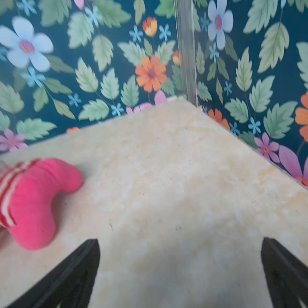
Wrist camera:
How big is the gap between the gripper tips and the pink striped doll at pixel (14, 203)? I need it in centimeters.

Something like 18.4 cm.

